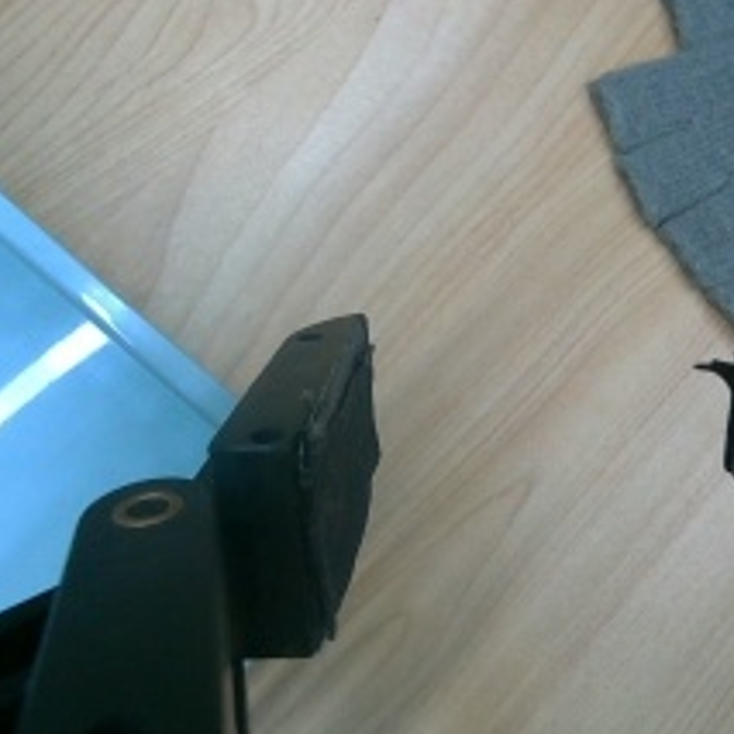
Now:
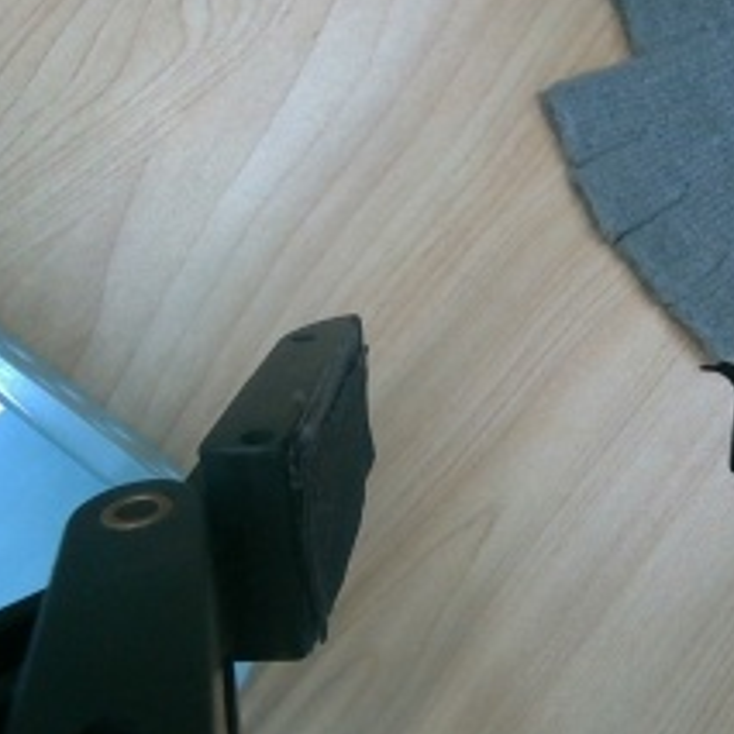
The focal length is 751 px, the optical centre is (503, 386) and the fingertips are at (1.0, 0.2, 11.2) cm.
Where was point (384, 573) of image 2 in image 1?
[420, 535]
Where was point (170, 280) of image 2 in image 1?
[229, 243]
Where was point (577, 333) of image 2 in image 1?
[618, 312]
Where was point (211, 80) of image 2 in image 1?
[277, 58]
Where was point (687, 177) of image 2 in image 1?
[730, 167]
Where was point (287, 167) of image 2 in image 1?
[345, 141]
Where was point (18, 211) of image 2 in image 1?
[90, 173]
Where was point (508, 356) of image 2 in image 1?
[550, 331]
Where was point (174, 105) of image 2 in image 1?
[240, 79]
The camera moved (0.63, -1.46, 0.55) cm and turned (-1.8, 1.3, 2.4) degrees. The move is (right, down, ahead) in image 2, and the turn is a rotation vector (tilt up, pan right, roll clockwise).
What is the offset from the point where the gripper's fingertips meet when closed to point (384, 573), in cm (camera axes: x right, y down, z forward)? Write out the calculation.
Same point in image 1: (420, 535)
Lens distortion: small
Without the rotation = (420, 535) rotated by (1.8, -1.3, -2.4) degrees = (409, 515)
Shift in y = 515 - 573 = -58 px
Pixels from centre = 515 - 386 = 129 px
Depth = (focal length * move down - pixels from centre * move ahead) / shift = (751 * (-1.46) - 129 * 0.55) / (-58) = (-1096.46 - 70.95) / (-58) = -1167.41 / (-58) = 20.1 cm
Right of the camera = (x - centre x) * depth / focal length = (384 - 503) * 20.1 / 751 = -3.2 cm
Down from the camera = (y - centre y) * depth / focal length = (573 - 386) * 20.1 / 751 = 5.0 cm
From the fingertips = (right, down, depth) - fingertips = (-3.2, 5.0, 20.1) - (1.0, 0.2, 11.2) = (-4.2, 4.8, 8.9) cm
Between the fingers? no
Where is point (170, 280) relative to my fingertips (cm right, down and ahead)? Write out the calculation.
Same point in image 1: (229, 243)
Lens distortion: small
Without the rotation = (229, 243) rotated by (1.8, -1.3, -2.4) degrees = (201, 229)
Shift in y = 229 - 280 = -51 px
Pixels from centre = 229 - 386 = -157 px
Depth = (focal length * move down - pixels from centre * move ahead) / shift = (751 * (-1.46) - (-157) * 0.55) / (-51) = (-1096.46 - (-86.35)) / (-51) = -1010.11 / (-51) = 19.8 cm
Right of the camera = (x - centre x) * depth / focal length = (170 - 503) * 19.8 / 751 = -8.8 cm
Down from the camera = (y - centre y) * depth / focal length = (280 - 386) * 19.8 / 751 = -2.8 cm
From the fingertips = (right, down, depth) - fingertips = (-8.8, -2.8, 19.8) - (1.0, 0.2, 11.2) = (-9.8, -3.0, 8.6) cm
Between the fingers? no
